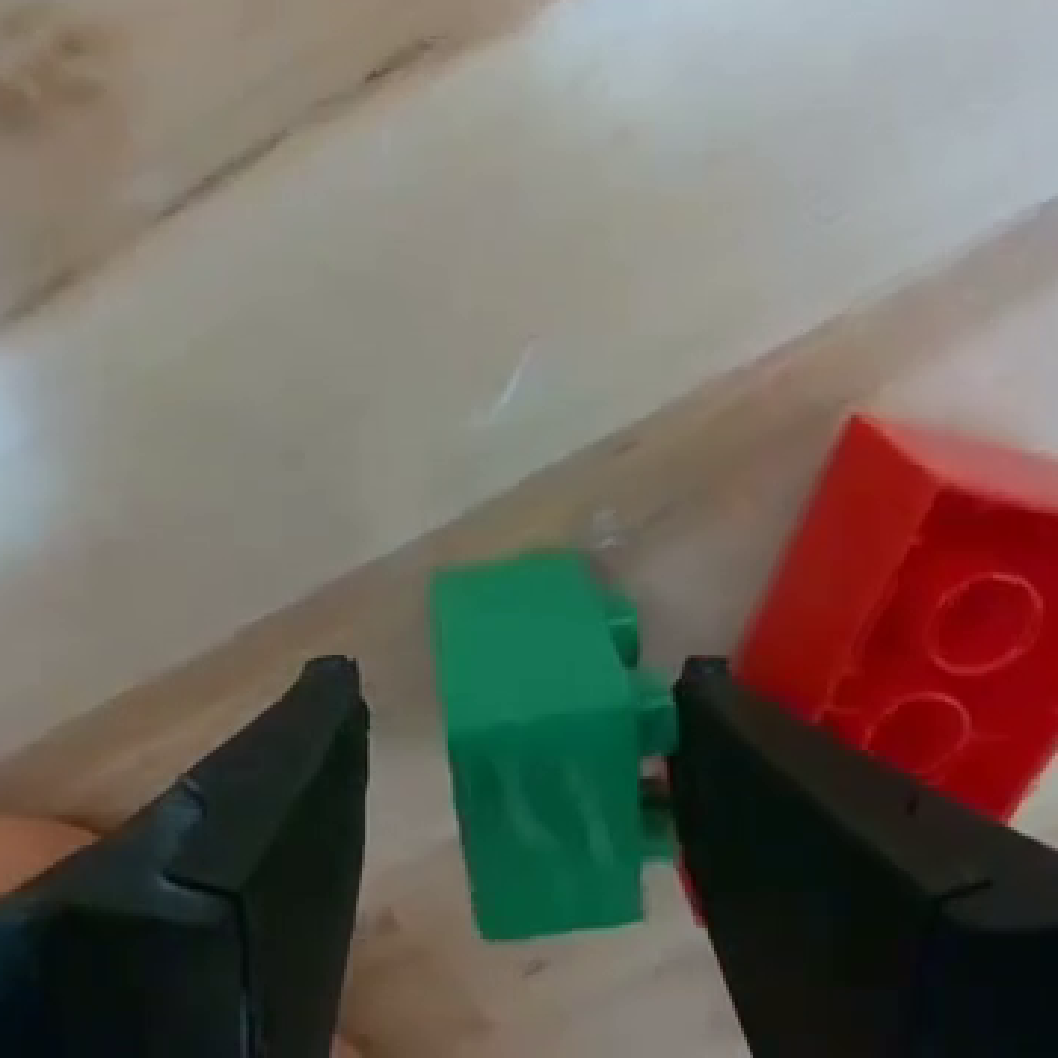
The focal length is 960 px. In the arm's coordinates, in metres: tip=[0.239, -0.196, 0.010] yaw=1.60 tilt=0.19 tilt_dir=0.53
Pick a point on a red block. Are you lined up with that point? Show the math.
Red block: at (979, 567)
Going straight down, the gripper lands at: (520, 701)
Gap right in the picture ~ 0.048 m
Gap up in the picture ~ 0.018 m
Picture right, in the arm's axes = (cos(yaw), sin(yaw)) = (cos(1.60), sin(1.60)) = (-0.029, 1.000)
Picture up, in the arm's axes = (-sin(yaw), cos(yaw)) = (-1.000, -0.029)
Move = gap right * picture right + gap up * picture up = 0.048 * (-0.029, 1.000) + 0.018 * (-1.000, -0.029) = (-0.019, 0.047) m
New position = tip + move = (0.239, -0.196) + (-0.019, 0.047) = (0.220, -0.149) m
Length of the move = sqrt((-0.019)**2 + 0.047**2) = 0.051 m
Lined up (within 0.02 m)? 0.051 >= 0.02, so no
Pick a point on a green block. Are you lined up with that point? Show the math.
Green block: at (558, 715)
Going straight down, the gripper lands at: (520, 701)
Gap right in the picture ~ 0.001 m
Gap up in the picture ~ 0.010 m
Picture right, in the arm's axes = (cos(yaw), sin(yaw)) = (cos(1.60), sin(1.60)) = (-0.029, 1.000)
Picture up, in the arm's axes = (-sin(yaw), cos(yaw)) = (-1.000, -0.029)
Move = gap right * picture right + gap up * picture up = 0.001 * (-0.029, 1.000) + 0.010 * (-1.000, -0.029) = (-0.010, 0.001) m
New position = tip + move = (0.239, -0.196) + (-0.010, 0.001) = (0.229, -0.195) m
Length of the move = sqrt((-0.010)**2 + 0.001**2) = 0.010 m
Lined up (within 0.02 m)? 0.010 < 0.02, so yes
